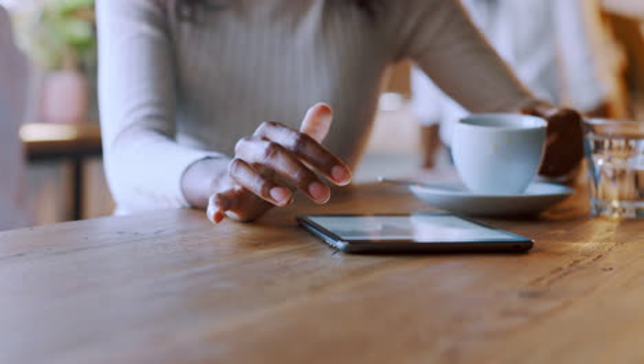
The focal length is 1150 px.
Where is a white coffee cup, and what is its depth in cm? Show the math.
Location: (498, 152)
Endpoints: (454, 160), (544, 142)
Apparent size = √((544 − 454)² + (160 − 142)²) = 92 px
Real size ≈ 8.8 cm
Distance from the camera = focal length × real size ÷ apparent size = 1150 × 8.8 ÷ 92 = 110.0 cm
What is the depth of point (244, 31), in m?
1.44
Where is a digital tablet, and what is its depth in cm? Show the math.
Location: (410, 233)
Endpoints: (297, 219), (531, 241)
Apparent size = √((531 − 297)² + (241 − 219)²) = 235 px
Real size ≈ 19.3 cm
Distance from the camera = focal length × real size ÷ apparent size = 1150 × 19.3 ÷ 235 = 94.4 cm
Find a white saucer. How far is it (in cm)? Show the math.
Location: (491, 201)
Endpoints: (410, 189), (571, 193)
Apparent size = √((571 − 410)² + (193 − 189)²) = 161 px
Real size ≈ 15.2 cm
Distance from the camera = focal length × real size ÷ apparent size = 1150 × 15.2 ÷ 161 = 108.6 cm
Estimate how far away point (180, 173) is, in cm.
114.2
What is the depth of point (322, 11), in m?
1.48
